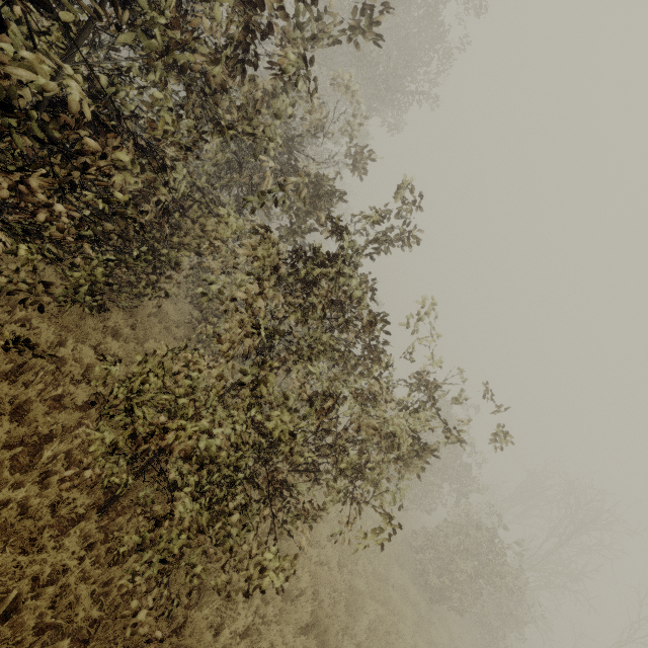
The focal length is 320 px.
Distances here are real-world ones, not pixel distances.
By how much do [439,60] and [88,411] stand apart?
61.2ft

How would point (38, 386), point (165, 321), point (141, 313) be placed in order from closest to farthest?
1. point (38, 386)
2. point (141, 313)
3. point (165, 321)

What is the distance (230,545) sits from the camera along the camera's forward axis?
389cm

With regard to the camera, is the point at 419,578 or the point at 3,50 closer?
the point at 3,50

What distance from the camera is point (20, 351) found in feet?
11.9

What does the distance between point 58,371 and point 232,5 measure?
19.4 ft

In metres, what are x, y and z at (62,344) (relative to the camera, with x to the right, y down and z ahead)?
(-4.92, 0.39, 6.09)

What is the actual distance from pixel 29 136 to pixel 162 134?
1.29m

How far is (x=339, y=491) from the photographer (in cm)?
410

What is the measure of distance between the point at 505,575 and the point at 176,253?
17.1 metres

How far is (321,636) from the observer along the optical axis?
6848mm

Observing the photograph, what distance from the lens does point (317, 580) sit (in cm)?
806

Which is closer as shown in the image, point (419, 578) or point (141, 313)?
point (141, 313)

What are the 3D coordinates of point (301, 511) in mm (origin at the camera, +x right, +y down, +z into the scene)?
(-327, 2692, 4645)

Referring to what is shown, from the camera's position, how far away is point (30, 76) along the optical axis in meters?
1.96

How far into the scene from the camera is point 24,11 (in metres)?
2.31

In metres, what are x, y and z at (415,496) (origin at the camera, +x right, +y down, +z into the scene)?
(5.26, 9.91, 18.59)

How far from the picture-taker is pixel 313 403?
3.21 meters

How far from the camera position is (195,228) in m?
5.83

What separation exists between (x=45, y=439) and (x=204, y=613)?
360 centimetres

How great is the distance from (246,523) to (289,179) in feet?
13.2

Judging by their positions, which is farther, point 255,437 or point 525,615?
point 525,615

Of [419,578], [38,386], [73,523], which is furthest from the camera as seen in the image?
[419,578]
